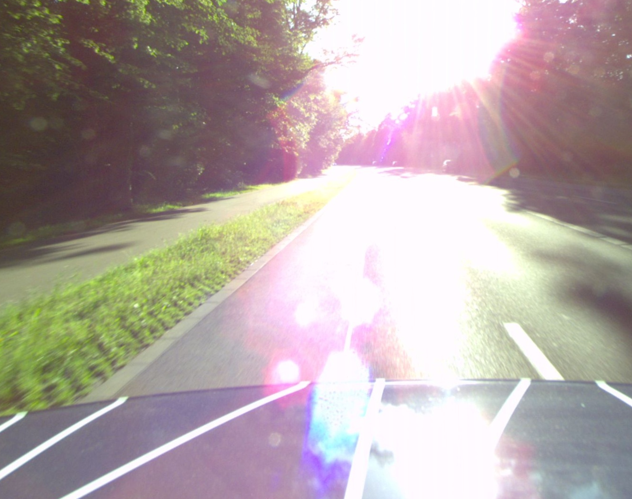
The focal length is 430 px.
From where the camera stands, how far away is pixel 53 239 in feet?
34.5

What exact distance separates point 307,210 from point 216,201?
5.84m

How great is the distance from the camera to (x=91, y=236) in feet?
36.8

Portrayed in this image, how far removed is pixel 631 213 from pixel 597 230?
9.34 feet

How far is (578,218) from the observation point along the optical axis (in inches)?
407

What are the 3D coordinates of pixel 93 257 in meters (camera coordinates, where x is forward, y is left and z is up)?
(8.85, 4.01, -0.05)

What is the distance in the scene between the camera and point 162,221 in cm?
1319

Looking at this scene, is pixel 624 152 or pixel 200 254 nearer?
pixel 200 254

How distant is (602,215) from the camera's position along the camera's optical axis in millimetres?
10599

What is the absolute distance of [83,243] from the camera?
33.5 feet

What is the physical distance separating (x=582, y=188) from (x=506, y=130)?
3411 centimetres

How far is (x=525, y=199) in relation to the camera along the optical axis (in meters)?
15.3

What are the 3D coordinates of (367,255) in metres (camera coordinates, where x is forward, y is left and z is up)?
(7.90, -0.98, -0.07)

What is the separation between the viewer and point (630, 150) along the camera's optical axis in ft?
80.9

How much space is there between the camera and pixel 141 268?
721 centimetres

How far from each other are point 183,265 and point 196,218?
260 inches

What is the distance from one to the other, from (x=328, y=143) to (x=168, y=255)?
1905 inches

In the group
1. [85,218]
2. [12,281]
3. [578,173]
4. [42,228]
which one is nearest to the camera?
[12,281]

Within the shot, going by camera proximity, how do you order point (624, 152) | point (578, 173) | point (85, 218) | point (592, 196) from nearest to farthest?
point (85, 218), point (592, 196), point (624, 152), point (578, 173)

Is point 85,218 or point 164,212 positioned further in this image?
point 164,212

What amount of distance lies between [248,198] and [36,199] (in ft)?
29.5

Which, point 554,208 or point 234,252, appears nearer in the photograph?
point 234,252

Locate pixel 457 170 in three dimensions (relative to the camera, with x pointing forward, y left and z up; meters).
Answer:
(43.57, -15.25, 8.26)
